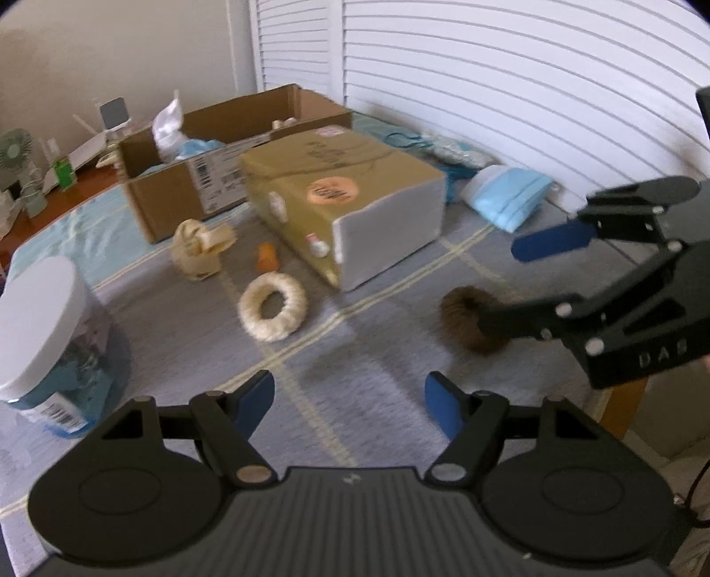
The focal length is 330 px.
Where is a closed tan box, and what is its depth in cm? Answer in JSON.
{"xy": [350, 204], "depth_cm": 17.8}
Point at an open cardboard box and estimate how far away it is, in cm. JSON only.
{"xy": [177, 195], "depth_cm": 24.0}
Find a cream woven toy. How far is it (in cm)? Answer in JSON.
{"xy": [199, 248], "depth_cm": 20.1}
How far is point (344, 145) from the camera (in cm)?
23.1
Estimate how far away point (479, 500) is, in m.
0.050
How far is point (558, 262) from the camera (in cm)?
23.0
